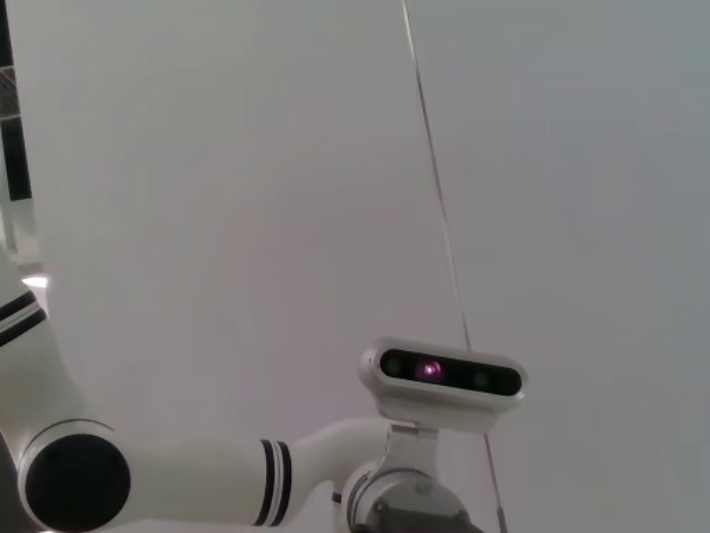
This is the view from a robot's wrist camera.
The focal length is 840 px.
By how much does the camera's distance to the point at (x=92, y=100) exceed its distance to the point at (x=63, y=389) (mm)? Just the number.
296

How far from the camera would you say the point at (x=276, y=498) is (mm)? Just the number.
579

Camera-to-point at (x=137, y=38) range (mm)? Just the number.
823

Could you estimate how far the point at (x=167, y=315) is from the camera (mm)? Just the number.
796

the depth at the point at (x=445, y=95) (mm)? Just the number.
810

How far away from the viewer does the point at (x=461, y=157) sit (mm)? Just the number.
805

